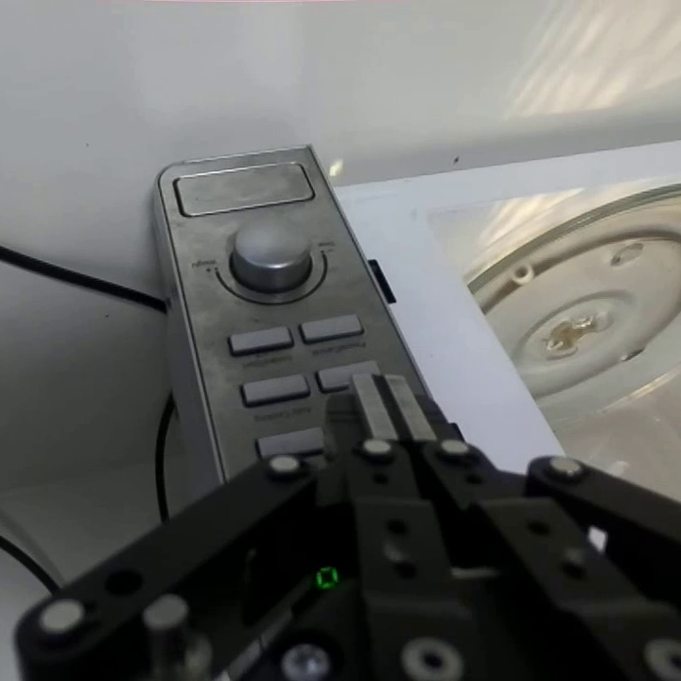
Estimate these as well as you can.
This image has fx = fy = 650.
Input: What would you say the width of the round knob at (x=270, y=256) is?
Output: roughly 32mm
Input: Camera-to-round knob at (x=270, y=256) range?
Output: It's 250mm away.
